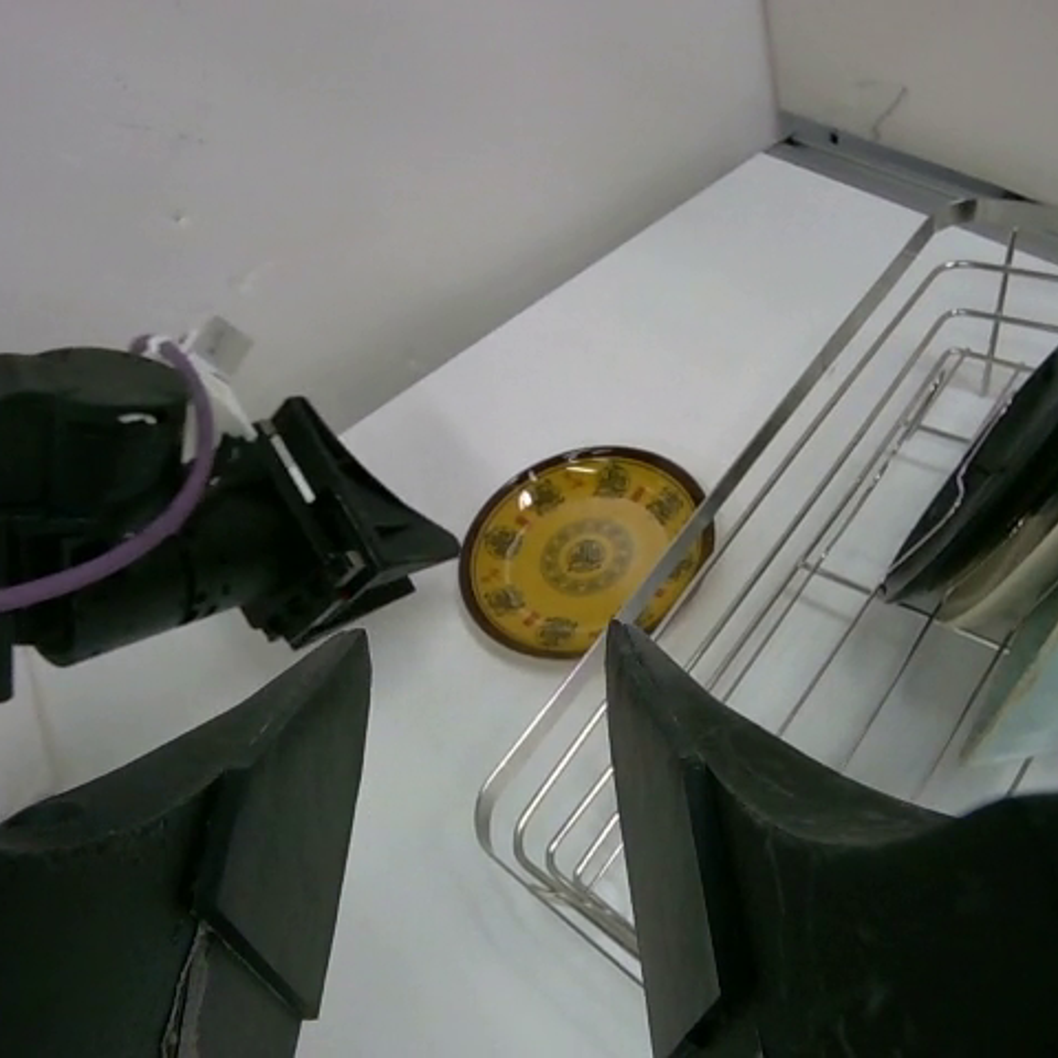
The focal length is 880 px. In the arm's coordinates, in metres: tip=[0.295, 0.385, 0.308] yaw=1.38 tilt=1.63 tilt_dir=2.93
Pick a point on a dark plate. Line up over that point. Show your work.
Dark plate: pixel (1015, 463)
Where the gripper would land: (710, 1046)
Error right in the picture ~ 0.153 m
Error up in the picture ~ 0.148 m
Picture right, in the arm's axes = (cos(yaw), sin(yaw)) = (cos(1.38), sin(1.38)) = (0.190, 0.982)
Picture up, in the arm's axes = (-sin(yaw), cos(yaw)) = (-0.982, 0.190)
Move = error right * picture right + error up * picture up = 0.153 * (0.190, 0.982) + 0.148 * (-0.982, 0.190) = (-0.116, 0.178) m
Target = tip + move = (0.295, 0.385) + (-0.116, 0.178) = (0.179, 0.563) m
Length of the move = sqrt((-0.116)**2 + 0.178**2) = 0.212 m
Lined up before moving (within 0.02 m)? 0.212 >= 0.02, so no
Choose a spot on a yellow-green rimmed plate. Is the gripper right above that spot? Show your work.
Yellow-green rimmed plate: pixel (569, 538)
Where the gripper would land: (710, 1046)
Error right in the picture ~ -0.040 m
Error up in the picture ~ 0.268 m
Picture right, in the arm's axes = (cos(yaw), sin(yaw)) = (cos(1.38), sin(1.38)) = (0.190, 0.982)
Picture up, in the arm's axes = (-sin(yaw), cos(yaw)) = (-0.982, 0.190)
Move = error right * picture right + error up * picture up = -0.040 * (0.190, 0.982) + 0.268 * (-0.982, 0.190) = (-0.271, 0.012) m
Target = tip + move = (0.295, 0.385) + (-0.271, 0.012) = (0.024, 0.397) m
Length of the move = sqrt((-0.271)**2 + 0.012**2) = 0.271 m
Lined up (within 0.02 m)? 0.271 >= 0.02, so no
